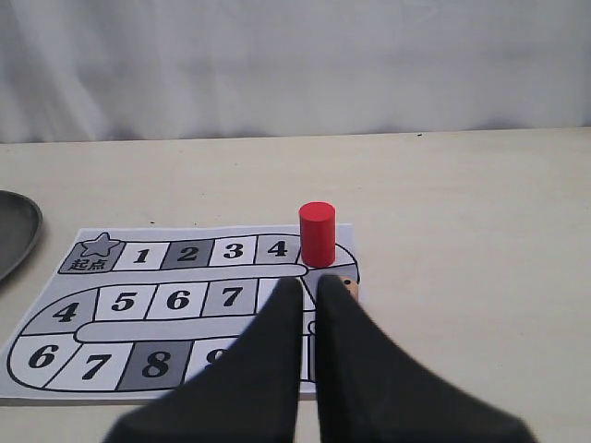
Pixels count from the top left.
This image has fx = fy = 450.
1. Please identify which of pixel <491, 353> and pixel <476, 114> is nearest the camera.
Pixel <491, 353>
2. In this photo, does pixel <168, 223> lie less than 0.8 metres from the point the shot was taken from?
Yes
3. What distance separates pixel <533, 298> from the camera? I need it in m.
0.390 metres
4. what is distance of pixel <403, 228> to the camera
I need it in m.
0.483 metres
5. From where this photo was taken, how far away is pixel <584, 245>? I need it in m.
0.448 metres
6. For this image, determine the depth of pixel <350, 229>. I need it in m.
0.485 metres
